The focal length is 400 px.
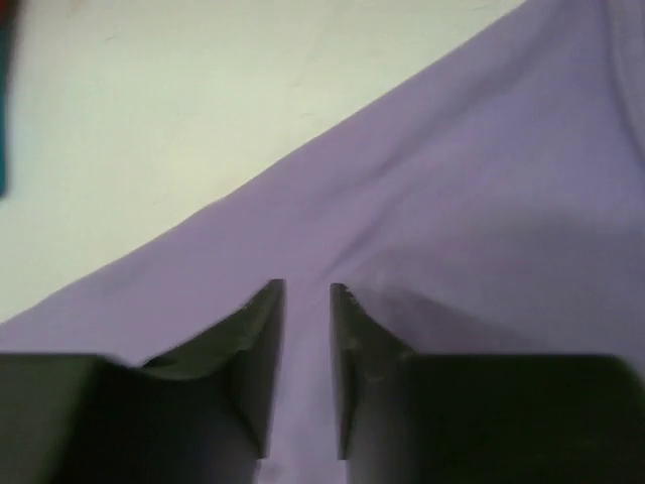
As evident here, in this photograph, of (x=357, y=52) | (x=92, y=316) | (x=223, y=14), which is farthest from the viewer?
(x=92, y=316)

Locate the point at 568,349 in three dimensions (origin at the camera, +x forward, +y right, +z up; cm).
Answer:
(17.2, 10.9, -4.5)

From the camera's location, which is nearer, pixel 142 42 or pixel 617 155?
pixel 617 155

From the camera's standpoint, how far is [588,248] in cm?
16.8

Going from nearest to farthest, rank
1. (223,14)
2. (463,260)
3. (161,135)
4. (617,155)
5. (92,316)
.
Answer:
(617,155)
(463,260)
(223,14)
(161,135)
(92,316)

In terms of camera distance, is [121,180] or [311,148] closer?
[311,148]

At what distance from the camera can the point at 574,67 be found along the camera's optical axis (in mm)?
169

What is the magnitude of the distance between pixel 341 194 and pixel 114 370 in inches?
7.89

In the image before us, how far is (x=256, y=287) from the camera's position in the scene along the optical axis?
270 mm

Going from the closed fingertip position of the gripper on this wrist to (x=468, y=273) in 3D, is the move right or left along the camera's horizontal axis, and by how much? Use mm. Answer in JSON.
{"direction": "right", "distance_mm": 78}

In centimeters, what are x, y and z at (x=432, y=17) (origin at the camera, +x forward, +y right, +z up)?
(20.0, 5.6, 11.8)

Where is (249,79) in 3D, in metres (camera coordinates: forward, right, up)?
(0.268, -0.050, 0.115)

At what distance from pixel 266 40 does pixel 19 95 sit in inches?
14.72

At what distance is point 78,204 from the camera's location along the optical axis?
1.299 feet

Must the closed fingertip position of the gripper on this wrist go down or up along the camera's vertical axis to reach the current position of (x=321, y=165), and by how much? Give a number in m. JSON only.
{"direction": "up", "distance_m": 0.066}

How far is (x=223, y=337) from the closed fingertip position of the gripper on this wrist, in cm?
6.2

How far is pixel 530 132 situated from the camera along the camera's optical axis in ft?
0.588

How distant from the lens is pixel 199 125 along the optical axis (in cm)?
29.6

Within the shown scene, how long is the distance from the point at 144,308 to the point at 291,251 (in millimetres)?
171

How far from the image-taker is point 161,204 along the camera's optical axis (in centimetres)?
32.4

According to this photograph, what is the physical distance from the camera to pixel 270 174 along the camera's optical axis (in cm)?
26.0

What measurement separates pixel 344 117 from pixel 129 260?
0.780 ft

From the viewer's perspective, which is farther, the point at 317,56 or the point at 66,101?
the point at 66,101

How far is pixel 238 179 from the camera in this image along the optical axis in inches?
10.90

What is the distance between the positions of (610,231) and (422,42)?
0.128 meters

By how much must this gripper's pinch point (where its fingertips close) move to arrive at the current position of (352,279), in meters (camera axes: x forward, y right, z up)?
(0.079, 0.023, -0.002)
